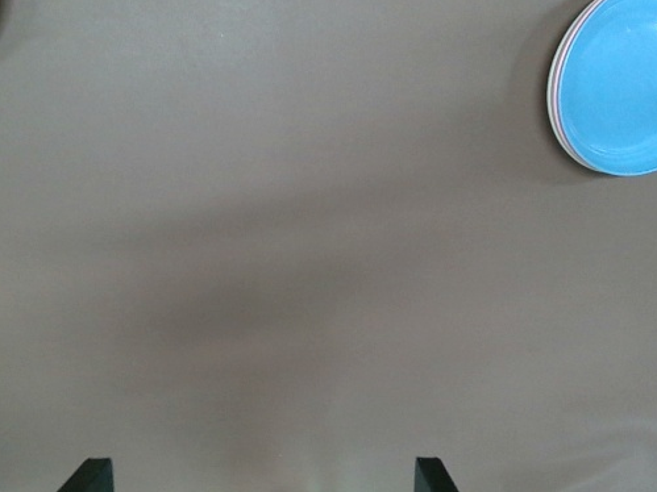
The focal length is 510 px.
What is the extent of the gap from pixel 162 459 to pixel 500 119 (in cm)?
57.9

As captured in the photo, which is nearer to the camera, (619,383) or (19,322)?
(19,322)

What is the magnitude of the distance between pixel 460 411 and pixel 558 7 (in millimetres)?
492

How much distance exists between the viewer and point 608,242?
651 mm

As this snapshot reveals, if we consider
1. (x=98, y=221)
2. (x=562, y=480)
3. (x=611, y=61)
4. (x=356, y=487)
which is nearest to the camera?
(x=98, y=221)

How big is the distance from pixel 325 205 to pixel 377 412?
0.285 meters

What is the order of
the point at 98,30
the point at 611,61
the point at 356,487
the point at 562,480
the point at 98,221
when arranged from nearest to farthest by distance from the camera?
the point at 98,30 → the point at 98,221 → the point at 611,61 → the point at 356,487 → the point at 562,480

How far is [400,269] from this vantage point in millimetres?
610

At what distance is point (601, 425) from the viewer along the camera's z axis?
28.93 inches

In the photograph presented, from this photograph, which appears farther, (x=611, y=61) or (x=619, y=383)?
(x=619, y=383)

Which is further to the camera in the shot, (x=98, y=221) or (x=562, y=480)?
(x=562, y=480)

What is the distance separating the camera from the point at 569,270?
25.69 inches

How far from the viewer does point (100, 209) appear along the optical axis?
0.530 m

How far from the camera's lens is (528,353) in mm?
678

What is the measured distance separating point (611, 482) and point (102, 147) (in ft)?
2.763

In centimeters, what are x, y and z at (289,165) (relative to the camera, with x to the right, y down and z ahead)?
(-4.3, -8.6, 55.3)

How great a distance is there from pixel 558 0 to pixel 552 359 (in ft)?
1.413

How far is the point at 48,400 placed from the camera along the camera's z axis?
1.895ft

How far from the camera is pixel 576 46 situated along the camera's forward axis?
56.7cm

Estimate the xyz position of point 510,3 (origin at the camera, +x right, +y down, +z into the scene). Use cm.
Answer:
(18.6, -24.9, 55.0)

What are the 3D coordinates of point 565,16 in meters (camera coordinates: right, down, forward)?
(0.248, -0.241, 0.564)

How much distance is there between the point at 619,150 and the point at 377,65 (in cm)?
30.3

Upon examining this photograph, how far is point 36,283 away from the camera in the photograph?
53.9 cm
